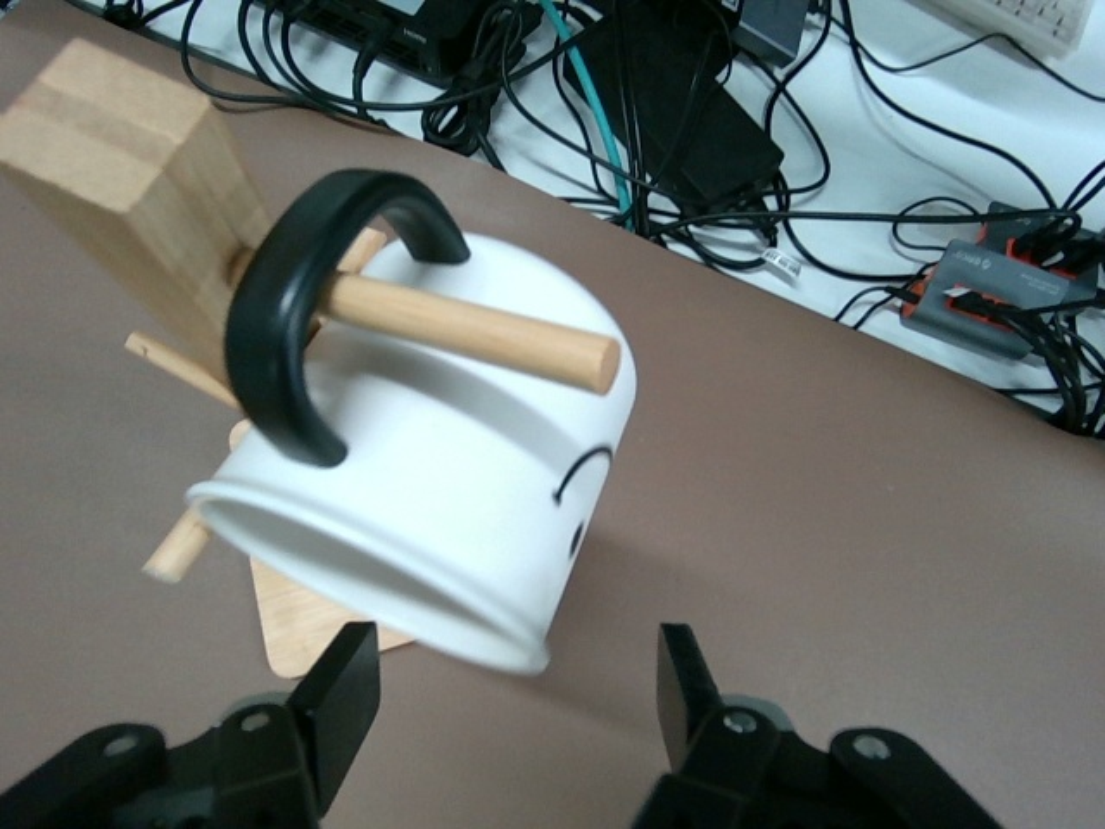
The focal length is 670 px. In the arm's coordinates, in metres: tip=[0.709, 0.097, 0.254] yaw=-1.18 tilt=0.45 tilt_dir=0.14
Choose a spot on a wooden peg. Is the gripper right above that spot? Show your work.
Wooden peg: pixel (477, 334)
Where the gripper would land: (514, 674)
Gap right in the image ~ -0.011 m
Gap up in the image ~ 0.055 m
Image right, in the arm's axes = (cos(yaw), sin(yaw)) = (cos(-1.18), sin(-1.18)) = (0.381, -0.925)
Image up, in the arm's axes = (-sin(yaw), cos(yaw)) = (0.925, 0.381)
Move = gap right * image right + gap up * image up = -0.011 * (0.381, -0.925) + 0.055 * (0.925, 0.381) = (0.047, 0.031) m
Goal = tip + move = (0.709, 0.097) + (0.047, 0.031) = (0.756, 0.128) m
Distance to move = sqrt(0.047**2 + 0.031**2) = 0.056 m
Lined up (within 0.02 m)? 0.056 >= 0.02, so no
